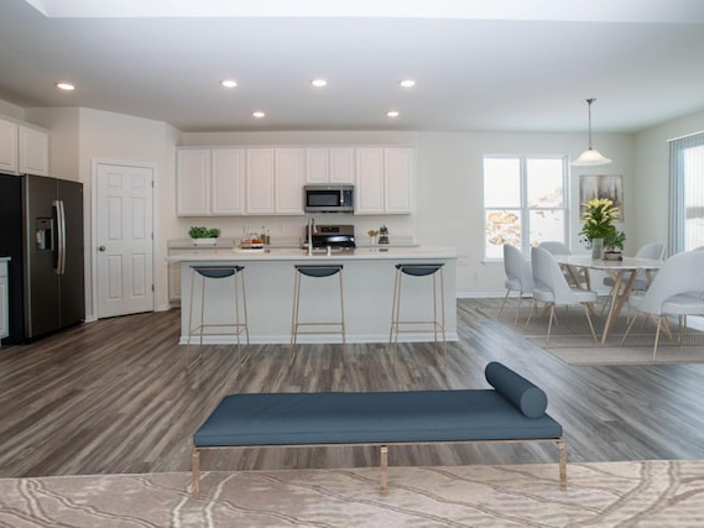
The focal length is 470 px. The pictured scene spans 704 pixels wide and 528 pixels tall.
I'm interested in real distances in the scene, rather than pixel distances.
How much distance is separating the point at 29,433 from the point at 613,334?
5074 millimetres

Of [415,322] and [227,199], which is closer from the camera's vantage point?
[415,322]

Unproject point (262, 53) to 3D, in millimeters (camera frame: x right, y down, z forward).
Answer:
(-787, -1858, 4138)

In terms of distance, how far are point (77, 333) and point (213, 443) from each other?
4230 mm

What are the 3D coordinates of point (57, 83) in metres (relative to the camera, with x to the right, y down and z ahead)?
(-3.11, -1.91, 4.94)

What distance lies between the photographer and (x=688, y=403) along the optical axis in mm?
2965

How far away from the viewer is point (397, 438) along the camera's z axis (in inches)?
74.7

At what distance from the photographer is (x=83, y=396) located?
10.5 ft

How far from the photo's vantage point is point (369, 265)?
4676mm

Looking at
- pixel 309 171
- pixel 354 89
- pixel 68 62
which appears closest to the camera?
pixel 68 62

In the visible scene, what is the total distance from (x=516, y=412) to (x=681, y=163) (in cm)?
655

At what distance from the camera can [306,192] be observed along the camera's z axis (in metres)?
6.87

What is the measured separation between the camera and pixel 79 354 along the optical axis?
431 cm

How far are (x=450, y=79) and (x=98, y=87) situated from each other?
12.4 feet

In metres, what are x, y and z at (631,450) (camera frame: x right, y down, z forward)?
(1.39, 0.93, 2.33)

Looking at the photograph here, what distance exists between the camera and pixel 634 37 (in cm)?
386

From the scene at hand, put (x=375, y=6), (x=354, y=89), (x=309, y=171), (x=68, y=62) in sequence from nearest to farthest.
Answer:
(x=375, y=6)
(x=68, y=62)
(x=354, y=89)
(x=309, y=171)

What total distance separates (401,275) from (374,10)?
2.34 meters

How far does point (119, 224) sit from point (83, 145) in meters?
1.06

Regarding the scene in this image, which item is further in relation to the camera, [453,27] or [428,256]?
[428,256]

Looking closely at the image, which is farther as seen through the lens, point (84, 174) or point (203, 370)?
point (84, 174)

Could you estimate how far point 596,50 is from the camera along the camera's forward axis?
13.5ft

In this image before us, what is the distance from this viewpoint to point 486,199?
766 cm
